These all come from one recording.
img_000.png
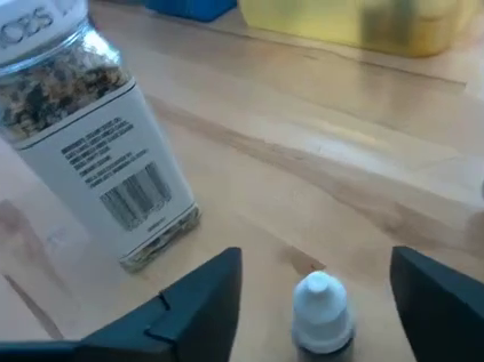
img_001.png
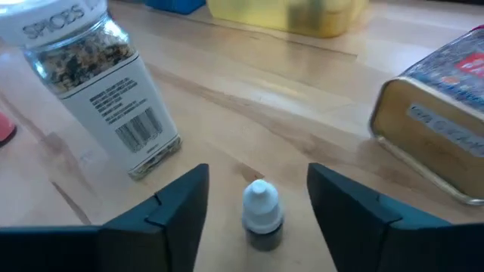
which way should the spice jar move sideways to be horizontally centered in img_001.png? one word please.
right

